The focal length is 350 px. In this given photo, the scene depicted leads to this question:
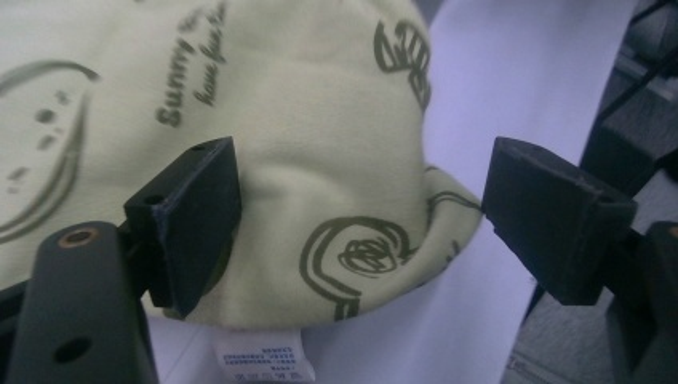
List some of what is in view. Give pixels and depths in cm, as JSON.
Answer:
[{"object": "small white label", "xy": [264, 360], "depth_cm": 10.6}, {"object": "cloth", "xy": [320, 160], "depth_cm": 11.9}]

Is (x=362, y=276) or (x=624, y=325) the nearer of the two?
(x=624, y=325)

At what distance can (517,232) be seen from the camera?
0.092 m

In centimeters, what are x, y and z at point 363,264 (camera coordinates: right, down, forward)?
(0.8, 2.3, 10.9)

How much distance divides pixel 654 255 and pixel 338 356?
3.97 inches

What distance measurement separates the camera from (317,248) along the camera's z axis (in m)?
0.109

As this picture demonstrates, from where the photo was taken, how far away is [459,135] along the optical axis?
164mm

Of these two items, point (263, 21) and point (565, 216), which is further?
point (263, 21)

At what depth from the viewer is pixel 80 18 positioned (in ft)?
0.468

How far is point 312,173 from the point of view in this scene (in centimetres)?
11.9

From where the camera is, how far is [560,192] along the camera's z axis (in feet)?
0.259

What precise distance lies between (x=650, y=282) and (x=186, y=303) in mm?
93

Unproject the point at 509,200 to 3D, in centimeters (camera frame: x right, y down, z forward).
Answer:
(4.7, 0.2, 9.5)

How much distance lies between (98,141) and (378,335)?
123mm

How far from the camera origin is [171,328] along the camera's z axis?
0.117 metres

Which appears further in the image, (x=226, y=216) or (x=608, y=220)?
(x=226, y=216)

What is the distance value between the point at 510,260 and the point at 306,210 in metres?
0.096

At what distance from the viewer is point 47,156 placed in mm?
118
